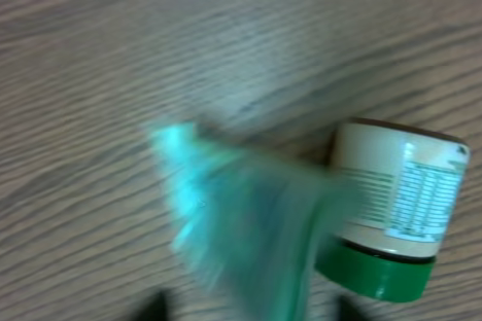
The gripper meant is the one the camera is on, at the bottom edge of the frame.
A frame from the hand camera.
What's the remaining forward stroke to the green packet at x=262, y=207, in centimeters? 11.8 centimeters
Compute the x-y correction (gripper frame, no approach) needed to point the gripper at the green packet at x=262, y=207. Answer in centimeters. right: 0.3 centimeters, down: 3.2 centimeters
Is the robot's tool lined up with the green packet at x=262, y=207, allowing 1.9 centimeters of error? no
